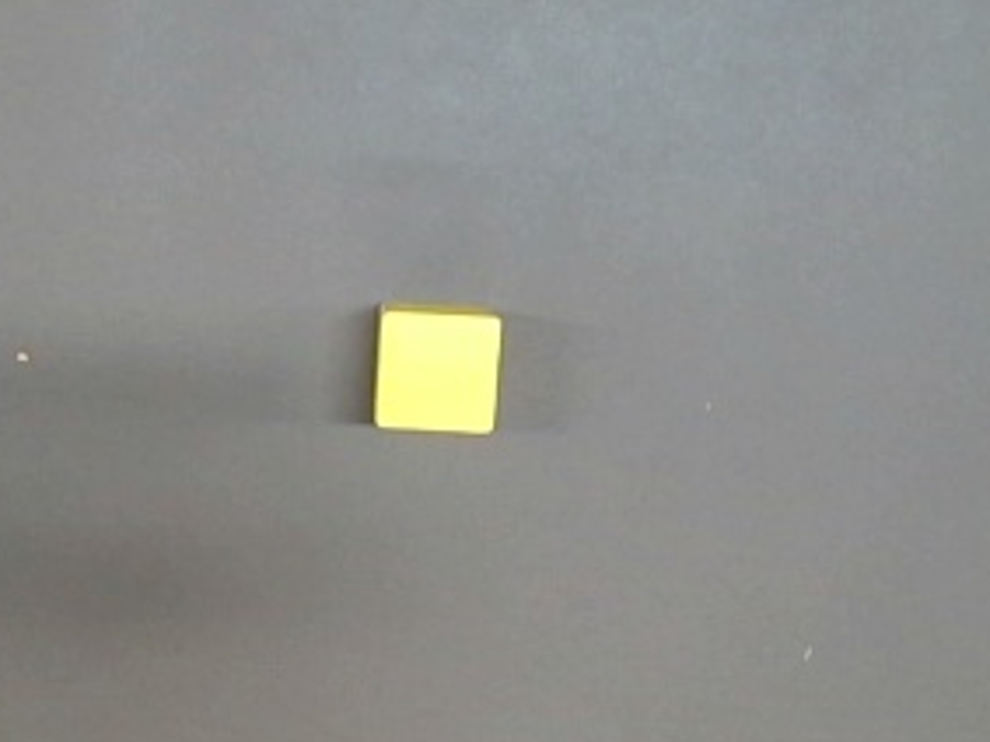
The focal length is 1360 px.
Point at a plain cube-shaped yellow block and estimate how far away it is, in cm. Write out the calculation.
Position in the image: (439, 348)
Edges: (437, 306), (437, 432)
Apparent size = 432 - 306 = 126 px
Real size ≈ 5.3 cm
Distance from the camera = focal length * real size / apparent size = 1360 * 5.3 / 126 = 57.2 cm
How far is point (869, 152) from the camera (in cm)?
58.7
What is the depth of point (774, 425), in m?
0.611
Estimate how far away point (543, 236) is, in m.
0.597
